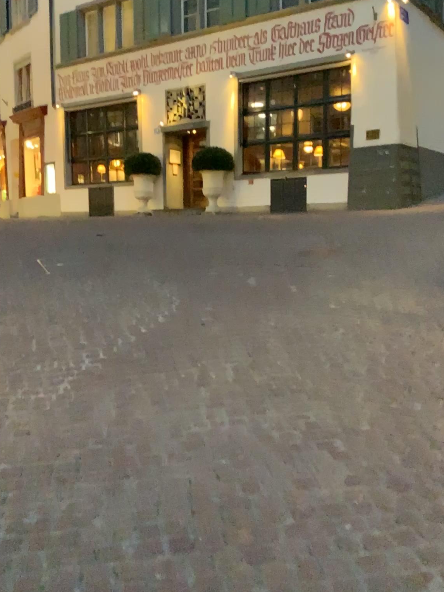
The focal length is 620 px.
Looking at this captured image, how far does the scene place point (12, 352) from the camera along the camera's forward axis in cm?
414

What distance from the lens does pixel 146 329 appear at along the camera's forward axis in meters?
4.60

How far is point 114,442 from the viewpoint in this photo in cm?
285

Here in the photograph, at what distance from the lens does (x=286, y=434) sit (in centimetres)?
288

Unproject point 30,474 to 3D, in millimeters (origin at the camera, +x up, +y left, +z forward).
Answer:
(-735, 788, 2582)

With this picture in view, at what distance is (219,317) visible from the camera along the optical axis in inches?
192

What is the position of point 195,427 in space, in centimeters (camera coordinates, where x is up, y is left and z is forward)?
(-63, 12, 297)

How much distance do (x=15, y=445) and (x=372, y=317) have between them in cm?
282

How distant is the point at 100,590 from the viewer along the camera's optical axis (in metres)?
1.89

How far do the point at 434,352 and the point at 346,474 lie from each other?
1.65 metres

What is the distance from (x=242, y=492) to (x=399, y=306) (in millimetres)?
2924

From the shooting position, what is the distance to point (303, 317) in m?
4.77

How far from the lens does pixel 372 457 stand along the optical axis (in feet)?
8.66

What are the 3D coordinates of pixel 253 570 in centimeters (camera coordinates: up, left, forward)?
(-86, -10, 196)

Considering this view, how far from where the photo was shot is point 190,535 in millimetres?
2144
